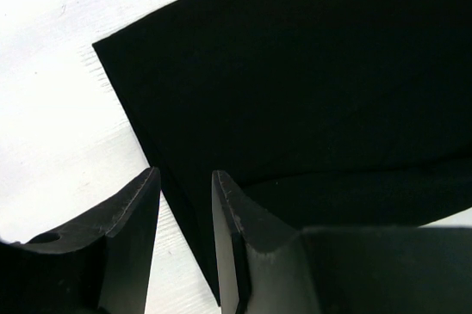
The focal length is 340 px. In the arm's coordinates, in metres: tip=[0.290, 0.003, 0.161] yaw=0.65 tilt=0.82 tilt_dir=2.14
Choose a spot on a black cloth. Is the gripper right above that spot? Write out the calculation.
Black cloth: at (315, 72)
Spot straight below the gripper: (177, 146)
Error right in the picture ≈ 0.119 m
Error up in the picture ≈ 0.064 m
Picture right, in the arm's axes = (cos(yaw), sin(yaw)) = (cos(0.65), sin(0.65)) = (0.796, 0.605)
Picture up, in the arm's axes = (-sin(yaw), cos(yaw)) = (-0.605, 0.796)
Move = error right * picture right + error up * picture up = 0.119 * (0.796, 0.605) + 0.064 * (-0.605, 0.796) = (0.056, 0.123) m
Goal = tip + move = (0.290, 0.003) + (0.056, 0.123) = (0.346, 0.126) m
Length of the move = sqrt(0.056^2 + 0.123^2) = 0.135 m
Lined up (within 0.02 m)? 0.135 >= 0.02, so no
